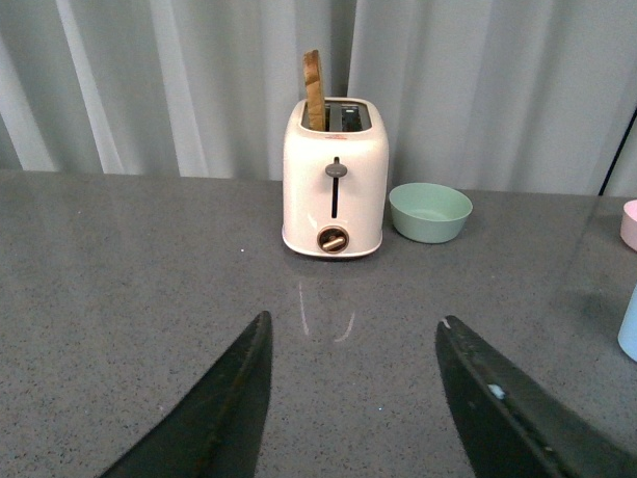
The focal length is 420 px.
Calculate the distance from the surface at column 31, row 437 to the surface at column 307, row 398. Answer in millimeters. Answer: About 225 millimeters.
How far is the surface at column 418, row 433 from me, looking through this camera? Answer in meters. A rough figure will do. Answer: About 0.34 meters.
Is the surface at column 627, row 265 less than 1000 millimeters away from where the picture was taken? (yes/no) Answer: Yes.
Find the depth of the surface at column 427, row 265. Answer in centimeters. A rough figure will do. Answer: About 55 centimeters.
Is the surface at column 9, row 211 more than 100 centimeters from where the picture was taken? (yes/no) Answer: No.
